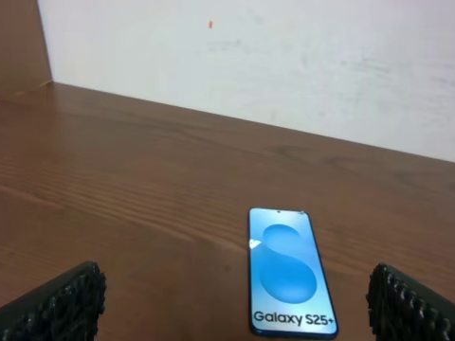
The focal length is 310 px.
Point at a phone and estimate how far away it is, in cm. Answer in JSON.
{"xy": [290, 299], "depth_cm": 27.2}
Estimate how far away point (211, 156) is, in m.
0.482
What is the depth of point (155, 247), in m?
0.315
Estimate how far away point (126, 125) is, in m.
0.538
